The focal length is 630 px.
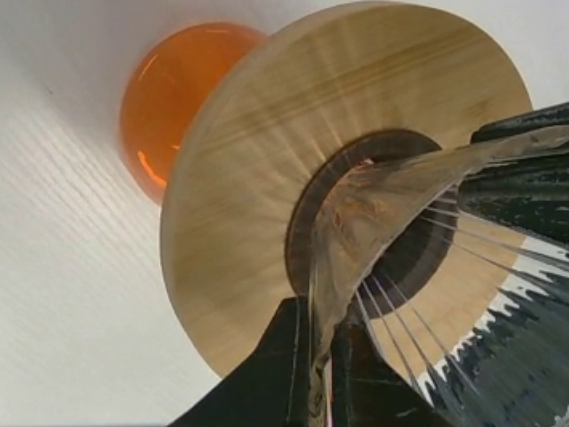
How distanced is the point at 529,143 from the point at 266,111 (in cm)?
5.8

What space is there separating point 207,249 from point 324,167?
0.035 meters

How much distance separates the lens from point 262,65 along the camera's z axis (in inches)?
5.56

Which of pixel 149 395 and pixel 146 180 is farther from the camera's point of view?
pixel 149 395

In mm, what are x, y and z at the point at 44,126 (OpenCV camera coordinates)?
(-96, -35, 256)

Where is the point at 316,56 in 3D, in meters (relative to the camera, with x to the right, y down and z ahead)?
(0.007, -0.036, 0.145)

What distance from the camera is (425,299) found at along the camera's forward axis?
0.189m

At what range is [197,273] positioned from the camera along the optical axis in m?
0.153

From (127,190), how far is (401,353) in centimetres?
15.0

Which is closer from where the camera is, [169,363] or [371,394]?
[371,394]

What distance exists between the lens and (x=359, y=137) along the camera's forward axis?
0.516 ft

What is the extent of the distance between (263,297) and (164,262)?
27mm

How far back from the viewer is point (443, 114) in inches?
6.51

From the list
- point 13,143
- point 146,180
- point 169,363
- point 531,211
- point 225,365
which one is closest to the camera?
point 531,211

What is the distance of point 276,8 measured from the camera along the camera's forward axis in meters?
0.282

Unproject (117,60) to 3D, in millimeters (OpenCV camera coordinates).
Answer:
(-67, -62, 260)

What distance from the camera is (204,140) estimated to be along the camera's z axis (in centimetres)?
14.2

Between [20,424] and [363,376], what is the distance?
25.9cm

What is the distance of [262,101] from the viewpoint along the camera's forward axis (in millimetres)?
144

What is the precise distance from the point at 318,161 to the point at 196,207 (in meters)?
0.032

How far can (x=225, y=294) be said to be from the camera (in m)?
0.158

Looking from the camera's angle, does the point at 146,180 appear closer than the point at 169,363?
Yes

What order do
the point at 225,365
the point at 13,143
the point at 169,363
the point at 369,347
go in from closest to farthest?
1. the point at 369,347
2. the point at 225,365
3. the point at 13,143
4. the point at 169,363
